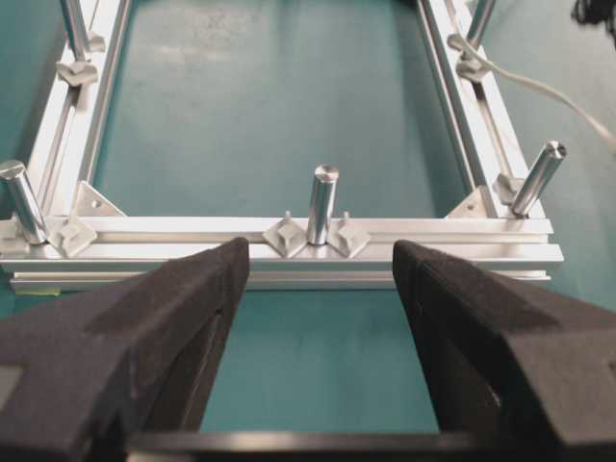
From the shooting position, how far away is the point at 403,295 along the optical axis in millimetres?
153

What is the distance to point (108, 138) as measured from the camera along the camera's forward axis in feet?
1.37

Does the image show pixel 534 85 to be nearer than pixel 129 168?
No

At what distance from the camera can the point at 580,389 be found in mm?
84

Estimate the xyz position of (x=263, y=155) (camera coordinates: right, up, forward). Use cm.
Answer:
(-2.3, 4.9, 42.0)

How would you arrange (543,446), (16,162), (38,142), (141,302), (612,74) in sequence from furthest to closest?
(612,74) → (38,142) → (16,162) → (141,302) → (543,446)

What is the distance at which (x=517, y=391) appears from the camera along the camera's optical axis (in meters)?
0.09

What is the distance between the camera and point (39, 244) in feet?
1.06

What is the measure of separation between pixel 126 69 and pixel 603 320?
0.43m

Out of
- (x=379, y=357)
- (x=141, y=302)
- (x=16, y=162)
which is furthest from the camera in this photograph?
(x=379, y=357)

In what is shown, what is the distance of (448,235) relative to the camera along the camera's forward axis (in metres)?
0.35

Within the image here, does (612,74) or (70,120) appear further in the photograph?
(612,74)

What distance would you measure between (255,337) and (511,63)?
333mm

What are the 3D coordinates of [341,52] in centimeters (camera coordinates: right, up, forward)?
(3.6, 14.3, 50.1)

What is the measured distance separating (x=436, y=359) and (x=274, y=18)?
0.44 m

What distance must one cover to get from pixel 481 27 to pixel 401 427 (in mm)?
281

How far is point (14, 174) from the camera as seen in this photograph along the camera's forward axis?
28.5 cm

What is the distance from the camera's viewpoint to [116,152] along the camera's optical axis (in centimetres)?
41.1

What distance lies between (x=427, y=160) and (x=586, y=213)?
0.366 ft

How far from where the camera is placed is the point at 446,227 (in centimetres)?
35.2

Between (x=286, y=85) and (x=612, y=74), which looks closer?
(x=286, y=85)

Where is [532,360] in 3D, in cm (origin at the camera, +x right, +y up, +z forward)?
(3.3, -1.9, 8.6)

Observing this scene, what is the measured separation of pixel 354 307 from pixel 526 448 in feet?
0.89
